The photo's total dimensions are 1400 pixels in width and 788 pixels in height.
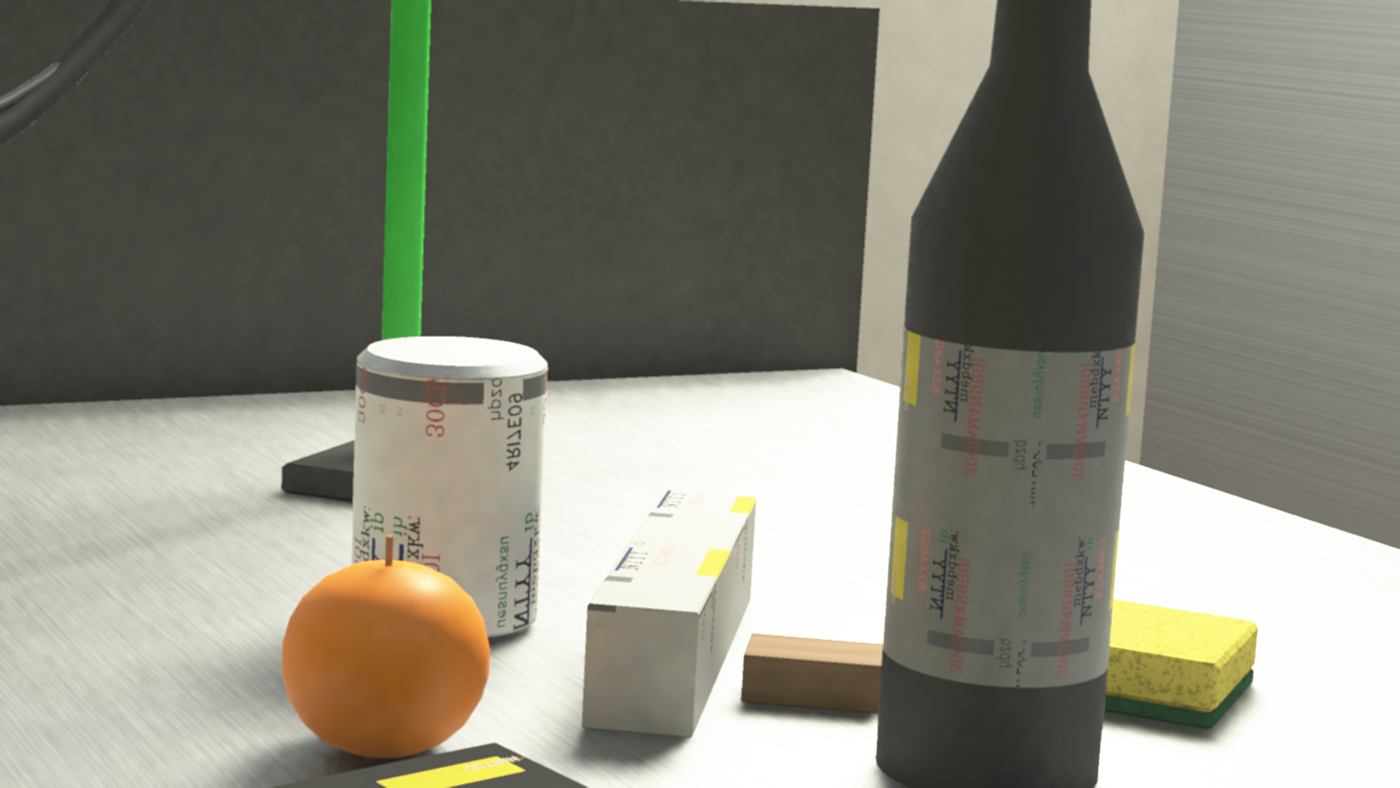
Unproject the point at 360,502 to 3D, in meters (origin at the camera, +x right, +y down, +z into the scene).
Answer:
(-0.131, 0.042, 0.953)

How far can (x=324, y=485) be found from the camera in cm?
118.0

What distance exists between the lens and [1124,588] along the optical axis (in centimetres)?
109.1

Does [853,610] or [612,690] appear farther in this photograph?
[853,610]

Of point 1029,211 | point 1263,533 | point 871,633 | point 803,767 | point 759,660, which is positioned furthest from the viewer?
point 1263,533

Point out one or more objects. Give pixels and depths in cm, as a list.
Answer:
- block (812, 672): 89.2 cm
- can (454, 467): 93.2 cm

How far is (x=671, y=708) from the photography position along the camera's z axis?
0.852m

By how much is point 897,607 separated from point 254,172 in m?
0.703

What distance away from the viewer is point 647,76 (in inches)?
59.83

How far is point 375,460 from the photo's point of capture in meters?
0.942

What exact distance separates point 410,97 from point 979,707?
51.5 cm

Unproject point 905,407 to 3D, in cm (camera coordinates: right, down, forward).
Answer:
(6.7, 0.4, 80.8)

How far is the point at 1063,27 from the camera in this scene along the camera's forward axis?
781 millimetres

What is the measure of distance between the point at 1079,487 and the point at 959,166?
11.0 cm

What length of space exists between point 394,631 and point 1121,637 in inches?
11.29

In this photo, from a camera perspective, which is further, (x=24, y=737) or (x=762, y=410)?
(x=762, y=410)

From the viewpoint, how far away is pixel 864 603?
3.422ft

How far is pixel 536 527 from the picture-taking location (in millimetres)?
965
